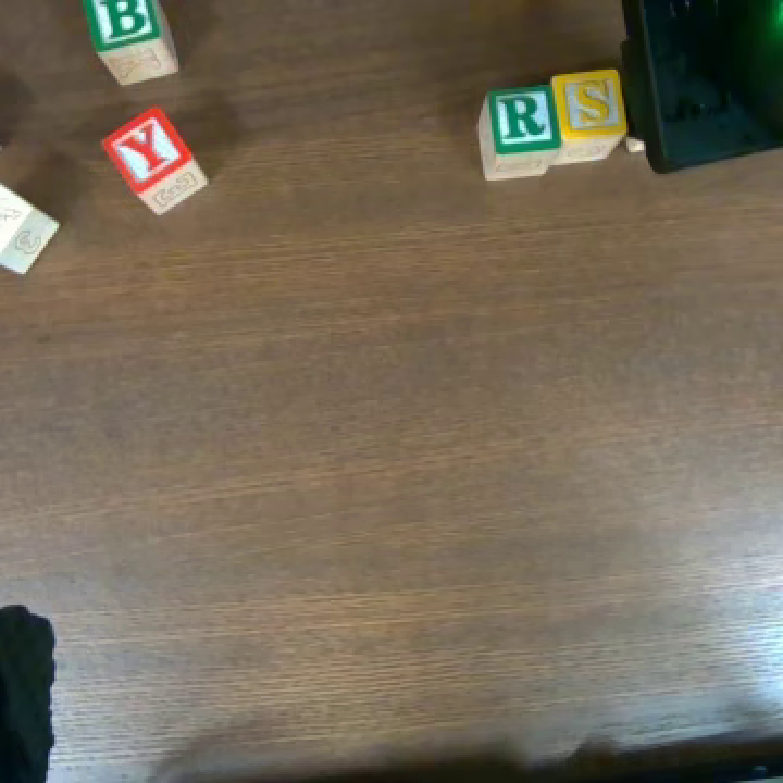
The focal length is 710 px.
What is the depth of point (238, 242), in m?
0.338
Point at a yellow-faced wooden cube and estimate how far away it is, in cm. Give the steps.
Location: (590, 109)
Edges: (589, 73), (592, 160)
Apparent size = √((592 - 589)² + (160 - 73)²) = 87 px
Real size ≈ 3.7 cm
Depth = focal length × real size / apparent size = 710 × 3.7 / 87 = 30.2 cm
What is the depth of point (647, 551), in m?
0.333
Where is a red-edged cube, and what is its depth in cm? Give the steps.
Location: (146, 148)
Edges: (126, 181), (184, 143)
Apparent size = √((184 - 126)² + (181 - 143)²) = 69 px
Real size ≈ 3.0 cm
Depth = focal length × real size / apparent size = 710 × 3.0 / 69 = 30.9 cm
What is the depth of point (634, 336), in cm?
33.9
